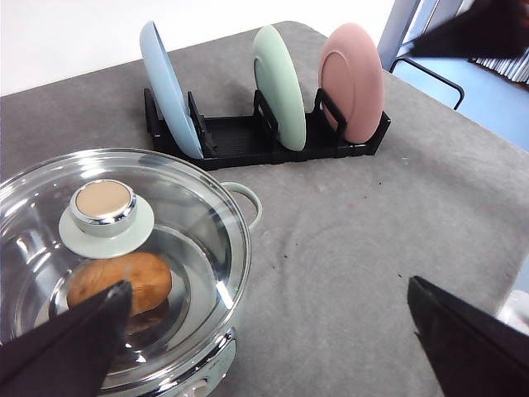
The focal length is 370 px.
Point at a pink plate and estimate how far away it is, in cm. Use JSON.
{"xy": [350, 66], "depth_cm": 58.5}
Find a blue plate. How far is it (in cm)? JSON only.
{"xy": [160, 72], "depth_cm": 46.8}
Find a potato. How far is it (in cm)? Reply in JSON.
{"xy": [144, 269], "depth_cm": 36.0}
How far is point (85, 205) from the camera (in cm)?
28.4
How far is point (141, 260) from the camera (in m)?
0.36
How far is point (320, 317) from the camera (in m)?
0.47
